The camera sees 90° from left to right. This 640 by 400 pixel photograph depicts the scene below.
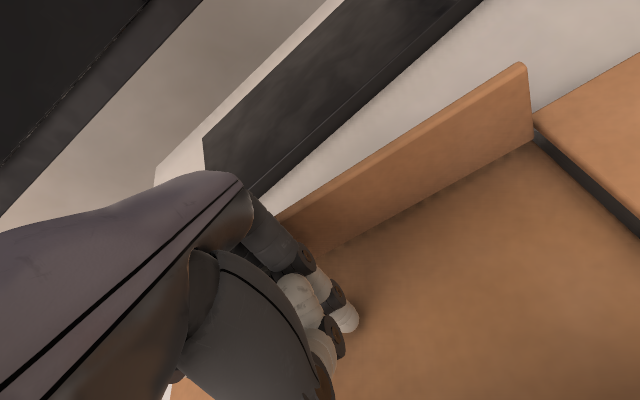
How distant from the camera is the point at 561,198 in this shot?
0.455ft

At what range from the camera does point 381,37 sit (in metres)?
0.284

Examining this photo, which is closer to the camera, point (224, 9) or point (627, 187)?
point (627, 187)

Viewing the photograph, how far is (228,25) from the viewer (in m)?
1.111

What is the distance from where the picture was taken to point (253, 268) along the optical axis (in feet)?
0.271

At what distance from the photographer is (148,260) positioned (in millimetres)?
60

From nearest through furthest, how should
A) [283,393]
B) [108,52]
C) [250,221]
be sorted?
[283,393] → [250,221] → [108,52]

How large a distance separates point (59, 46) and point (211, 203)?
12.44 inches

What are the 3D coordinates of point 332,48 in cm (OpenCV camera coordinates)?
(1.3, -15.8, 33.2)

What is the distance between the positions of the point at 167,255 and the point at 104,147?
1.408m

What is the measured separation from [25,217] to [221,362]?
1661mm

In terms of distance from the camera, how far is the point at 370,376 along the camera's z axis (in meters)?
0.147

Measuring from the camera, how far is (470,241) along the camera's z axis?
0.152 m

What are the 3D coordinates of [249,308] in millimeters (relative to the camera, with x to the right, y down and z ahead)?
(-16, 25, 74)

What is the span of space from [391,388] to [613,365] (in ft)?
0.258

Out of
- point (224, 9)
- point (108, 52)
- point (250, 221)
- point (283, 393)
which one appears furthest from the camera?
point (224, 9)

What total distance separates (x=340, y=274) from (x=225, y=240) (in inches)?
4.11

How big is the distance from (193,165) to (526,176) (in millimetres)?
390

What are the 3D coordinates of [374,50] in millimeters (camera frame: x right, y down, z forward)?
(48, -131, 280)

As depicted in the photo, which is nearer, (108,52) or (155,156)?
(108,52)

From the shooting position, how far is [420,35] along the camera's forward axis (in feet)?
0.825

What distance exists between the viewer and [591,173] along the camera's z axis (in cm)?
12.5

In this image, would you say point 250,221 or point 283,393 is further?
point 250,221
